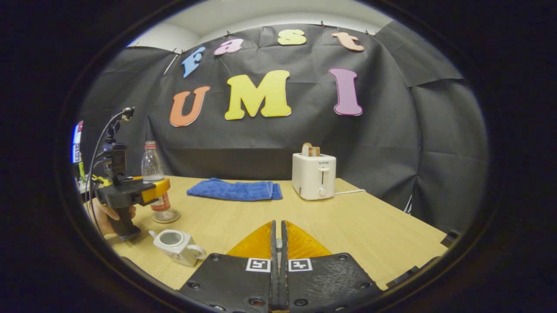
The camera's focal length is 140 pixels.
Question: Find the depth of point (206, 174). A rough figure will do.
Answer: 822 mm, roughly.

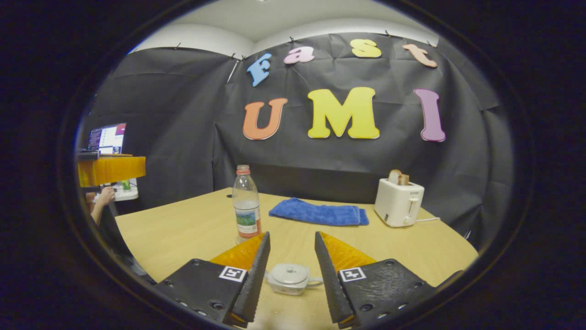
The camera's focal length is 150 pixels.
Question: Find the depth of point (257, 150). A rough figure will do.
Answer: 938 mm, roughly.

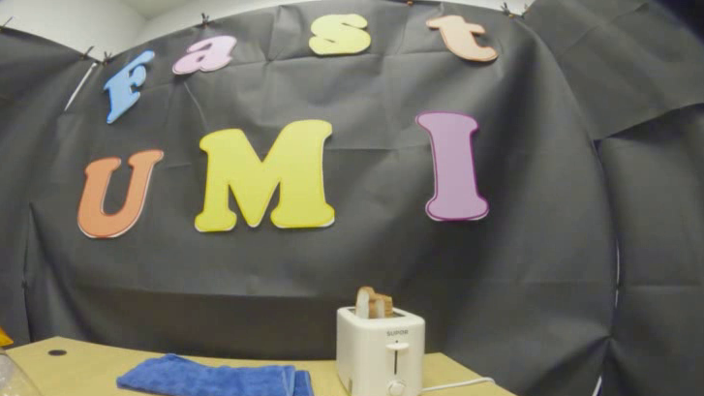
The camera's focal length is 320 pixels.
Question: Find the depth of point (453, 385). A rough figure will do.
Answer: 497 mm, roughly.

